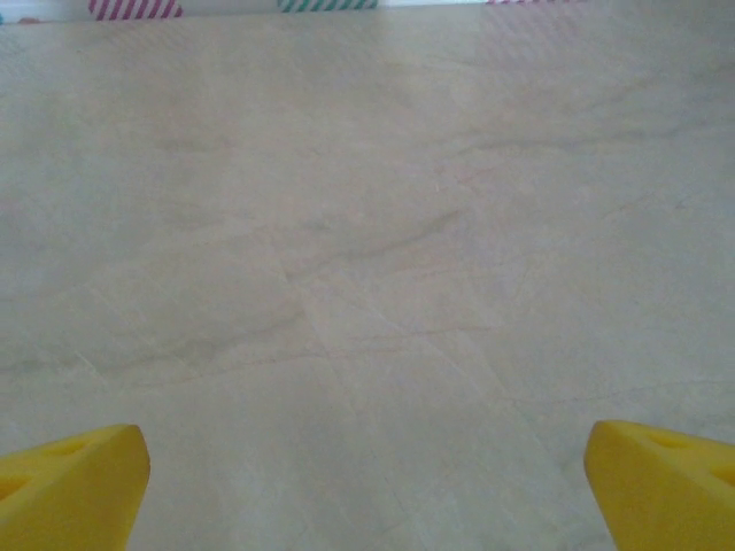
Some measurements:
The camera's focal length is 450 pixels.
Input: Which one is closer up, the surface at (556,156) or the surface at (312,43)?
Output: The surface at (556,156)
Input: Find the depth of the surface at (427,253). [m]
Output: 0.219 meters
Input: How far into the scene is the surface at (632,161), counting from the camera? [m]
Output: 0.250 meters
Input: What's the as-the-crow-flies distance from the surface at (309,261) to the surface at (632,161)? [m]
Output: 0.188 meters
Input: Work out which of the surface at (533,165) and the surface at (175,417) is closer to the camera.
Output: The surface at (175,417)
